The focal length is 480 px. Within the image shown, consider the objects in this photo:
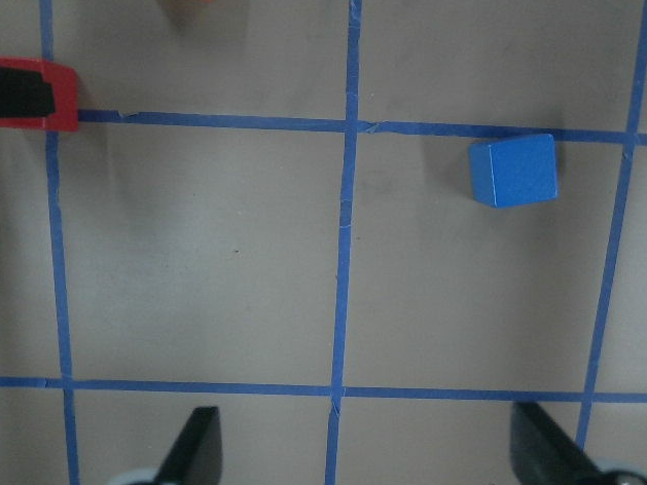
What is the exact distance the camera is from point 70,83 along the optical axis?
0.375 meters

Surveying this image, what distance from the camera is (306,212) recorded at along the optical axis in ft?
1.337

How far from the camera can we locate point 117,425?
0.445 metres

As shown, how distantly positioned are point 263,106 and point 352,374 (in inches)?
9.83

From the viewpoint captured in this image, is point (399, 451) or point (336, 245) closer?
point (336, 245)

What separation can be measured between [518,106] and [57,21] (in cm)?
37.8

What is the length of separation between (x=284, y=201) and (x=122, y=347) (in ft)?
0.647

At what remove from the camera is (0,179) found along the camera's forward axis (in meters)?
0.400

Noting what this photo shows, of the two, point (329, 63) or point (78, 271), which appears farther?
point (78, 271)

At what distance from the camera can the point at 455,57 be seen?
15.09 inches

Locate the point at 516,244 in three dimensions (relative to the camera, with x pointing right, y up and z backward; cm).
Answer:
(17.0, -0.1, -41.4)

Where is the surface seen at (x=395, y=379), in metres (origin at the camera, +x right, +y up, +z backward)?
(0.067, -0.127, -0.439)

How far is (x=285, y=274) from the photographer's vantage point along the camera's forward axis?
41.8 centimetres

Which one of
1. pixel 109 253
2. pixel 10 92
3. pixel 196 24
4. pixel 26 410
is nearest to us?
pixel 10 92

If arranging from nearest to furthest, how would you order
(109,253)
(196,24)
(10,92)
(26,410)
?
(10,92), (196,24), (109,253), (26,410)

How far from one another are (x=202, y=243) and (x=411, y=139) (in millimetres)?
199

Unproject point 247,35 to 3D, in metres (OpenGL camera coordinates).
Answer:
(-0.061, 0.165, -0.379)

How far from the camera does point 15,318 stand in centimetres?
42.4

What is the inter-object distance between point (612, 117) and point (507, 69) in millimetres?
100

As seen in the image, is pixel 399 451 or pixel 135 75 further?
pixel 399 451

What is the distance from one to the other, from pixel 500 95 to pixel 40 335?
1.475 feet

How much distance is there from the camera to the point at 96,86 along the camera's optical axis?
0.386 m

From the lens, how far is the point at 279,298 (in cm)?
42.3
